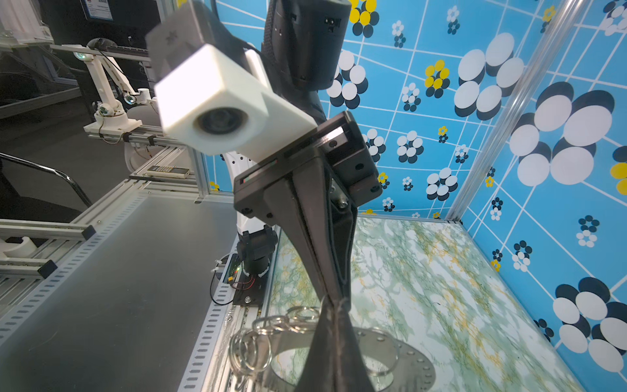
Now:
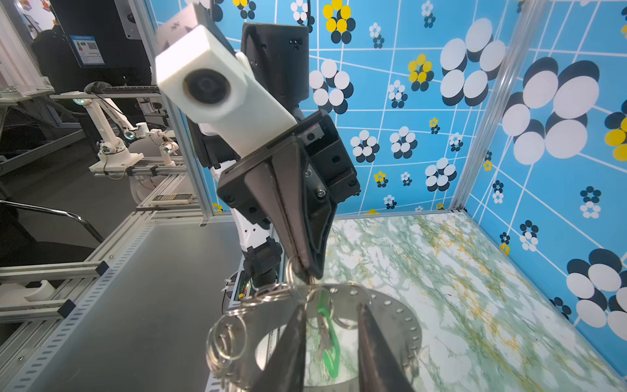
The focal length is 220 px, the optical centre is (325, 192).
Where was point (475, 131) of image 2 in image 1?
[482, 145]
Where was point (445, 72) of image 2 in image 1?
[461, 81]
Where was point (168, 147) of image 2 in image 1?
hidden
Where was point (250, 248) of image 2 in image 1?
[246, 232]
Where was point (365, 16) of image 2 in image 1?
[389, 12]
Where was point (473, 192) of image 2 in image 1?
[471, 206]
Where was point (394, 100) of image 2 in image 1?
[407, 103]
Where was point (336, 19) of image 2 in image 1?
[360, 10]
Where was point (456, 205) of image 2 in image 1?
[453, 216]
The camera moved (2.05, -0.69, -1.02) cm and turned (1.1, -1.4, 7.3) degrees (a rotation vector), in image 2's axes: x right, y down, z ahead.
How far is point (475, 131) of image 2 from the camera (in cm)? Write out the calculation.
Same point in image 1: (482, 145)
Lens distortion: small
Corrected for the turn = (482, 145) rotated by (-1.1, 1.4, -7.3) degrees = (482, 128)
Parallax in x = 482 - 475 = 7 px, too small to triangulate
Estimated depth ≈ 79.1 cm
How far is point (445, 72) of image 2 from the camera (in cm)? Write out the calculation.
Same point in image 1: (461, 81)
Lens distortion: small, but non-square pixels can throw off triangulation
Estimated depth ≈ 67.5 cm
